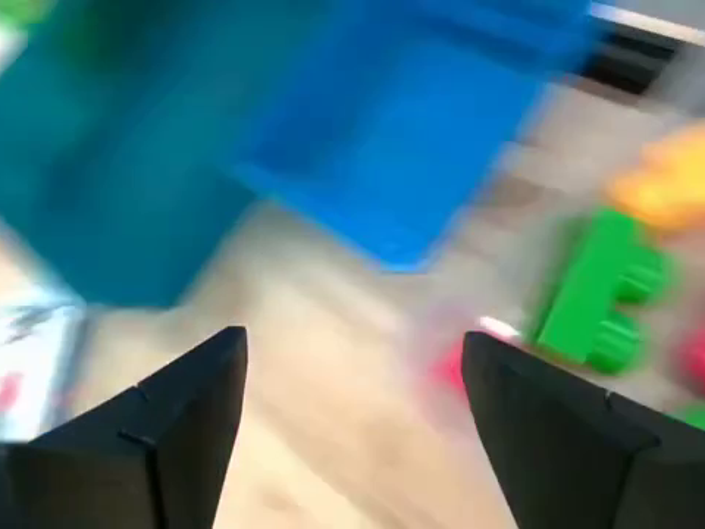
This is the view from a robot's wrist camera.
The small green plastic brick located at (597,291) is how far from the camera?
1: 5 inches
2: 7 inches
2
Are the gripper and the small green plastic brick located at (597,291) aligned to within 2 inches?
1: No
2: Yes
1
